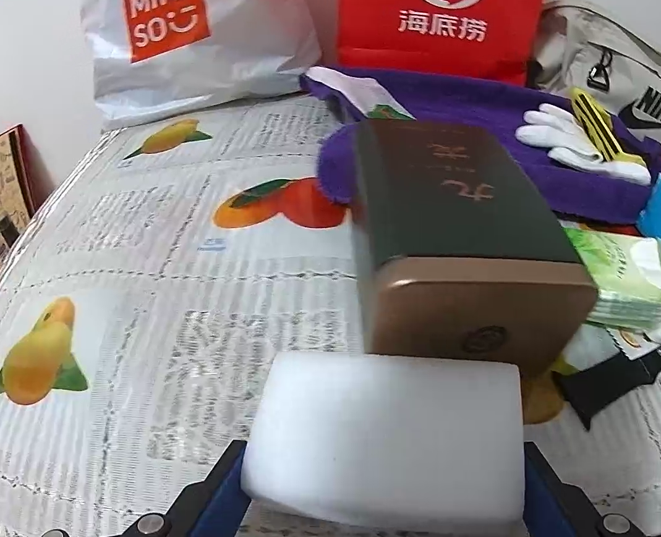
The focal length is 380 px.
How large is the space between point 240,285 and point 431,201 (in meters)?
0.103

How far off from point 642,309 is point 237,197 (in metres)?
0.246

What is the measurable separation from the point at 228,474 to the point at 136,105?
408mm

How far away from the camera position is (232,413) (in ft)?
0.448

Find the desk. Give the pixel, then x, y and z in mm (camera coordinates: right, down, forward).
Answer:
(141, 287), at (-102, 6, 188)

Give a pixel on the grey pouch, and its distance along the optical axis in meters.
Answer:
(636, 96), 0.347 meters

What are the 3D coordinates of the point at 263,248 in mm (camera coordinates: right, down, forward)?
(-37, -11, 207)

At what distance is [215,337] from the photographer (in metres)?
0.164

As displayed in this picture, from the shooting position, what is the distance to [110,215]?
0.244 meters

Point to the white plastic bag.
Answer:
(191, 21)

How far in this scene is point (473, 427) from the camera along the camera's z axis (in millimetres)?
91

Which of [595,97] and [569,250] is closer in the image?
[569,250]

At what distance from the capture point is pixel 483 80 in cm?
36.3

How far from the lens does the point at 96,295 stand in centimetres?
18.5

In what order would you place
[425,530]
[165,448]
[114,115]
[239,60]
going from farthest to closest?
1. [114,115]
2. [239,60]
3. [165,448]
4. [425,530]

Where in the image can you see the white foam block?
[389, 435]

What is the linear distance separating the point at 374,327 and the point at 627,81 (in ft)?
1.675

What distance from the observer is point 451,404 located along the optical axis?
98mm

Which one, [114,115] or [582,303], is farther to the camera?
[114,115]

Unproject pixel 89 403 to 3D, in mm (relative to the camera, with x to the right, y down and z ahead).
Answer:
(-111, 53, 138)

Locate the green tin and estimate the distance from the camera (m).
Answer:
(451, 238), 0.117 m

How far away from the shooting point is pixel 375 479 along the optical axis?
8.6cm
